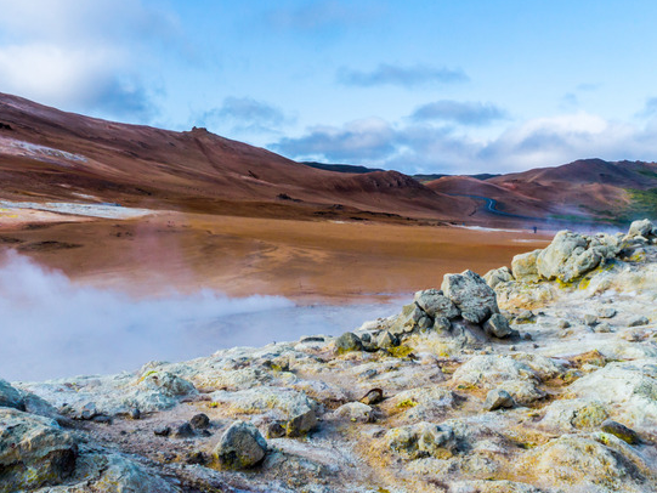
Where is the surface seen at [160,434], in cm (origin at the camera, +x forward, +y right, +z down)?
(347, -120, 133)

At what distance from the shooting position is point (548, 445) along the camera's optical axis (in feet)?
10.6

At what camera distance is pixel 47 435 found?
2.32 m

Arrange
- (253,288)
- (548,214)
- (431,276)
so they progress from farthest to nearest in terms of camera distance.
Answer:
1. (548,214)
2. (431,276)
3. (253,288)

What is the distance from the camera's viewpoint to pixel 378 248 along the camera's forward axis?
2520 centimetres

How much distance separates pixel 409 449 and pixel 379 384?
1.69 metres

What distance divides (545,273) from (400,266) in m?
10.9

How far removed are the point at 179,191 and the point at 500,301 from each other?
44.6 metres

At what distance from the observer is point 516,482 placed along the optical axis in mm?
2860

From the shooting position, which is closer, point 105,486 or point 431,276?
point 105,486

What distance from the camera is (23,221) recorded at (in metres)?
21.0

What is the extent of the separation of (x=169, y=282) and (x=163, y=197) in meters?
29.8

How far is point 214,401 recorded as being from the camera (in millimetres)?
4536

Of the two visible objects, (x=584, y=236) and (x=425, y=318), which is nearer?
(x=425, y=318)

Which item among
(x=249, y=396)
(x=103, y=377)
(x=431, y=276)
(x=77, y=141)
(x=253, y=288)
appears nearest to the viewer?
(x=249, y=396)

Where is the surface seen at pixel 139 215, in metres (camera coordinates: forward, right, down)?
(28.07, -11.01, -1.79)

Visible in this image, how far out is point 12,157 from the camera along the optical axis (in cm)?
4756

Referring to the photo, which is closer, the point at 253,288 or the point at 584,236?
the point at 584,236

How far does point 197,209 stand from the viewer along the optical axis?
3900 centimetres

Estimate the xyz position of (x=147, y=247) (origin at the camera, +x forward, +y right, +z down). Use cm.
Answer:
(2000, -748, 3)

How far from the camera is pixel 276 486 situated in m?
2.76

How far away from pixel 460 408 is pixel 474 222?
182 feet

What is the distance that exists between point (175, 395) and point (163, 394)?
15 cm
